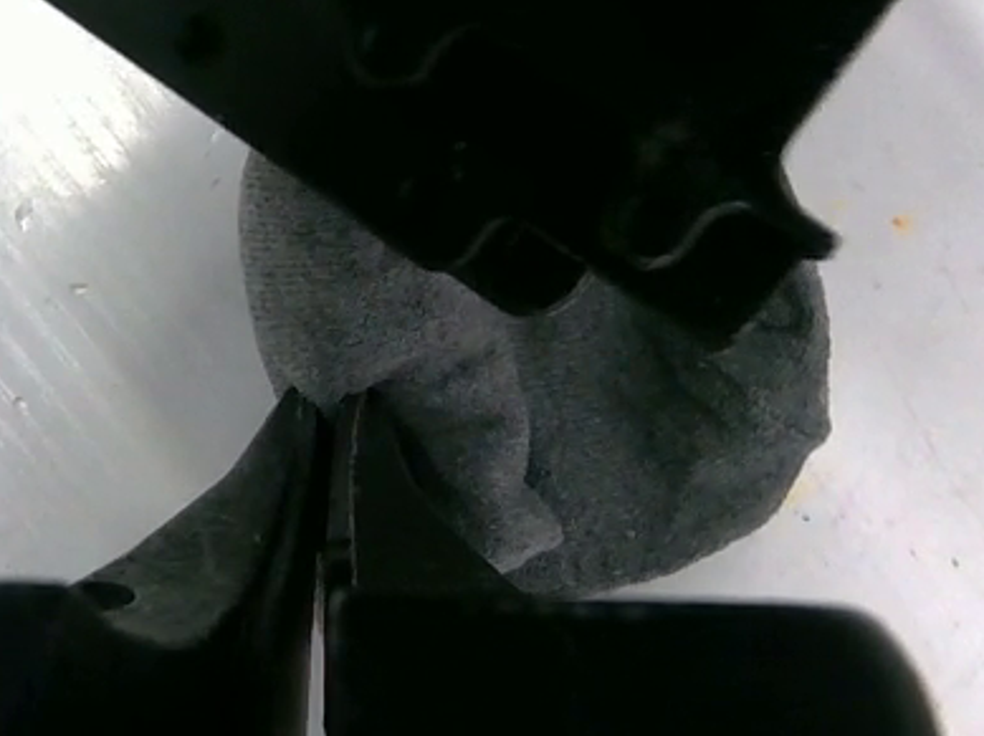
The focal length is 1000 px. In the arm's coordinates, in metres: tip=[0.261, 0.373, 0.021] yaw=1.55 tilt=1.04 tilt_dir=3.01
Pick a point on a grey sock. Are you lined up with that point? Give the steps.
Grey sock: at (595, 448)
Going straight down, the gripper lands at: (318, 417)
Offset right in the picture ≈ 0.045 m
Offset up in the picture ≈ -0.005 m
Picture right, in the arm's axes = (cos(yaw), sin(yaw)) = (cos(1.55), sin(1.55)) = (0.021, 1.000)
Picture up, in the arm's axes = (-sin(yaw), cos(yaw)) = (-1.000, 0.021)
Move = offset right · picture right + offset up · picture up = 0.045 · (0.021, 1.000) + (-0.005) · (-1.000, 0.021) = (0.006, 0.045) m
Goal = tip + move = (0.261, 0.373) + (0.006, 0.045) = (0.267, 0.418) m
Distance to move = √(0.006² + 0.045²) = 0.045 m
Lined up (within 0.02 m)? 0.045 ≥ 0.02, so no
